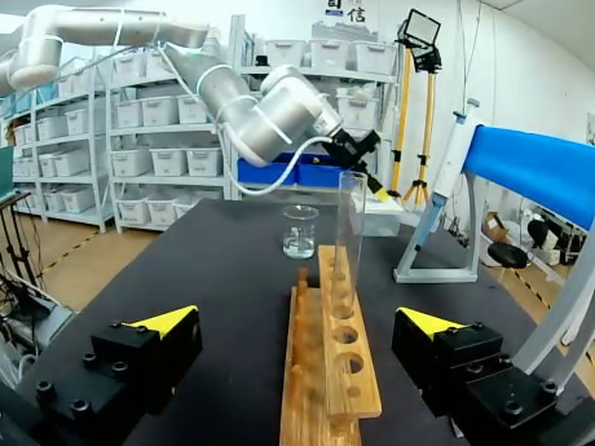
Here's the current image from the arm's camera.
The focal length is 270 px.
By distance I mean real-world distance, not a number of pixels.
Checking: how far is the spot at pixel <225, 264> from the spot at pixel <264, 203>?
About 35.6 centimeters.
What's the distance from my viewpoint to the spot at pixel <175, 419>?
About 18.5 centimeters.
Range to the spot at pixel <149, 150>?
About 197.4 centimeters.
Estimate, in the real 3D scene, the distance from the spot at pixel <453, 254> to the spot at pixel <175, 419>.
About 57.0 centimeters.
Guess how far the spot at pixel <264, 203> is from the lens.
About 79.4 centimeters.
Depth reading at the spot at pixel <449, 263>?
About 48.1 centimeters.
If you stretched a string from the spot at pixel <449, 263> straight to the spot at pixel <431, 313>, how long would it be?
About 18.2 centimeters.
What's the depth to the spot at pixel <431, 313>?
About 34.5 centimeters.
